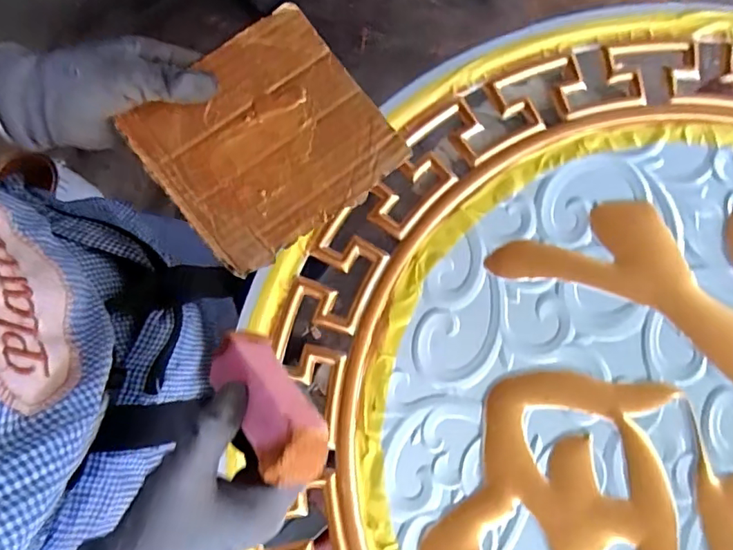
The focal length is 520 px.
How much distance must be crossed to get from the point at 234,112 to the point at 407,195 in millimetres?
180

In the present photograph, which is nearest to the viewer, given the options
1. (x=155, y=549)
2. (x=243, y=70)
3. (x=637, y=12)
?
(x=155, y=549)

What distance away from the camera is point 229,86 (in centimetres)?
39.3

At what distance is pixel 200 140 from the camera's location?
38.4 cm

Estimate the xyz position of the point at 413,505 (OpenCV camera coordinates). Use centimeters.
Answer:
(3.9, 19.3, 43.0)

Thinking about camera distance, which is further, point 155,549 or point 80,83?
point 80,83

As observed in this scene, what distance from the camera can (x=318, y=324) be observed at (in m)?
0.47

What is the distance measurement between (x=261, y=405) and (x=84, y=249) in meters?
0.21

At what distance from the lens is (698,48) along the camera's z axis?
0.54 meters

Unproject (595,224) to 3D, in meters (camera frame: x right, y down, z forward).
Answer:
(0.213, -0.046, 0.481)

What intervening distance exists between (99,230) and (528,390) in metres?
0.38

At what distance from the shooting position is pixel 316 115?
0.39 metres

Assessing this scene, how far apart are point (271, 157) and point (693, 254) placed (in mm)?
386

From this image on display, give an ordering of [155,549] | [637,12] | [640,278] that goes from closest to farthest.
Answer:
[155,549]
[640,278]
[637,12]

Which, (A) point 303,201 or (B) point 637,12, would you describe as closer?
(A) point 303,201

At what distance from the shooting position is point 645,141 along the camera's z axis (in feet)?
1.66

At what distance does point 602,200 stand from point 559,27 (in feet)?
0.60

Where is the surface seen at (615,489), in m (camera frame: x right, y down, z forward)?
(0.208, 0.179, 0.426)

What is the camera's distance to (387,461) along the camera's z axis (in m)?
0.44

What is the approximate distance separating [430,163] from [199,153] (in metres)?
0.22

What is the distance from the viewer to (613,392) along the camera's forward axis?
44.4cm

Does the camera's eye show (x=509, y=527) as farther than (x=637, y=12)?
No

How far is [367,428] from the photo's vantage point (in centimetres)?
44.6
